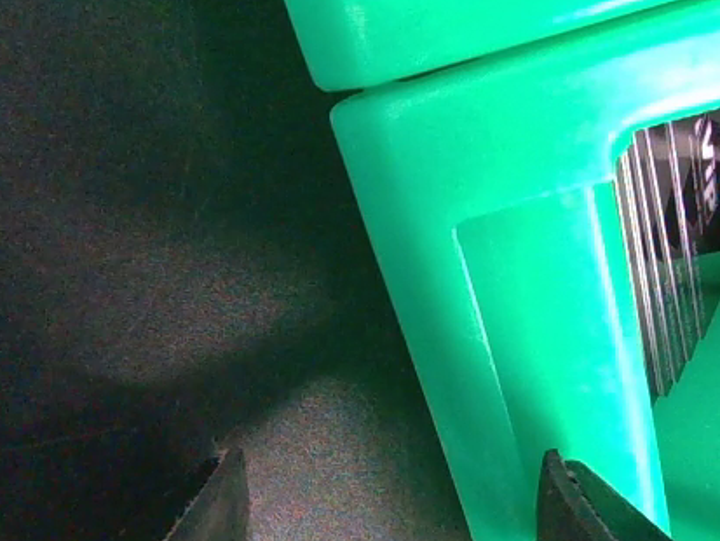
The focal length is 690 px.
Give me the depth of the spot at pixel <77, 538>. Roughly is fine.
about 9 centimetres
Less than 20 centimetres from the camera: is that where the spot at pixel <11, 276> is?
yes
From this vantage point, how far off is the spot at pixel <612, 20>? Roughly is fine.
about 6 centimetres
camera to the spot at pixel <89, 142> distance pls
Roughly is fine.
about 8 centimetres
